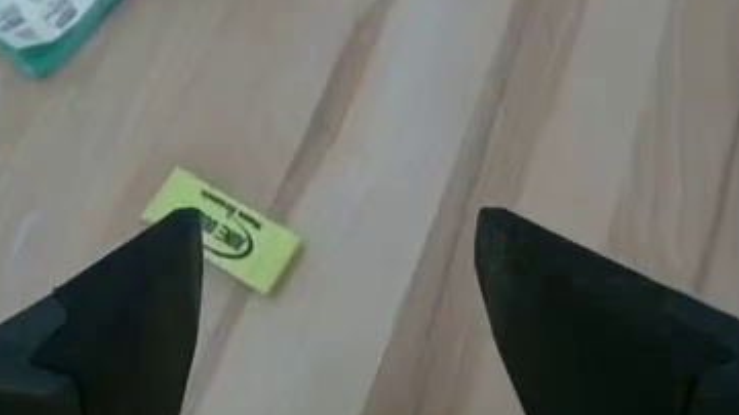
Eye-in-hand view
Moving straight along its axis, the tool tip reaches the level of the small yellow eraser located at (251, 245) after 0.08 meters.
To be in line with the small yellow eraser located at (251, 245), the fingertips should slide 0.02 meters left.
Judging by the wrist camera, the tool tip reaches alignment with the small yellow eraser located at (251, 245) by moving down.
